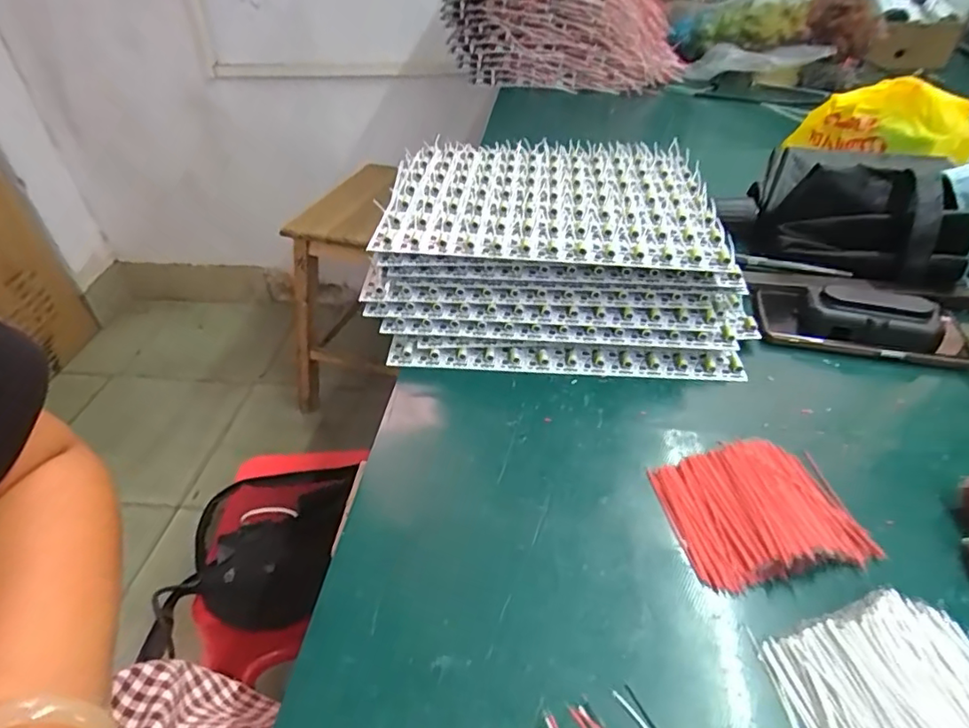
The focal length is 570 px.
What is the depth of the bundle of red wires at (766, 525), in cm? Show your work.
Edge pixels: (648, 471), (883, 556)
Actual size ≈ 15.6 cm
Size in pixels = √((883 − 648)² + (556 − 471)²) = 250 px
Distance from the camera = focal length × actual size / size in pixels = 570 × 15.6 / 250 = 35.6 cm
